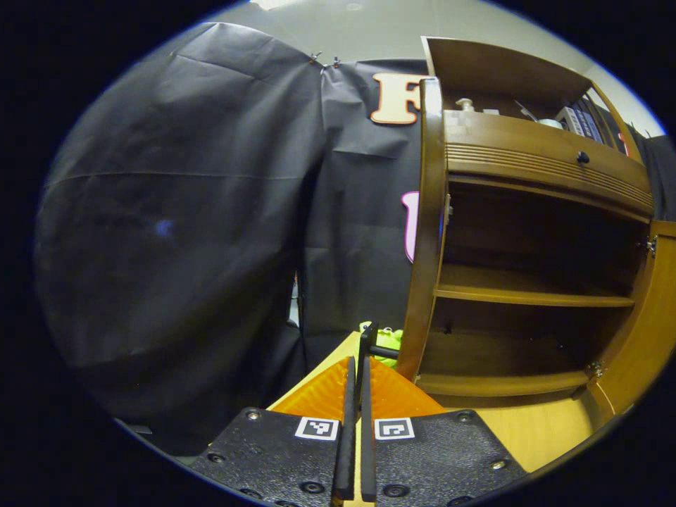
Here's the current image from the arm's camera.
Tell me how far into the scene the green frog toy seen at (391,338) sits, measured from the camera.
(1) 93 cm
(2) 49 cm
(2) 49 cm
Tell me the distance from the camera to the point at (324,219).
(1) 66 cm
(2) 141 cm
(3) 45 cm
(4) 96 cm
(1) 66 cm
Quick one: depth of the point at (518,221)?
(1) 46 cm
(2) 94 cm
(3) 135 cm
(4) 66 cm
(1) 46 cm
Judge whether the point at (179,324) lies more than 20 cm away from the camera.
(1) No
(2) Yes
(2) Yes
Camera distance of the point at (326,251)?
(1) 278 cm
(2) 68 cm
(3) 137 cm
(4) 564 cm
(2) 68 cm
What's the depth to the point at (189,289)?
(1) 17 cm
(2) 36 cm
(2) 36 cm
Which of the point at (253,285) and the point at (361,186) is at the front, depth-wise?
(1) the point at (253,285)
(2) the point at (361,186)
(1) the point at (253,285)
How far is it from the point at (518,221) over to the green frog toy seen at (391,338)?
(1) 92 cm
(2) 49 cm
(2) 49 cm
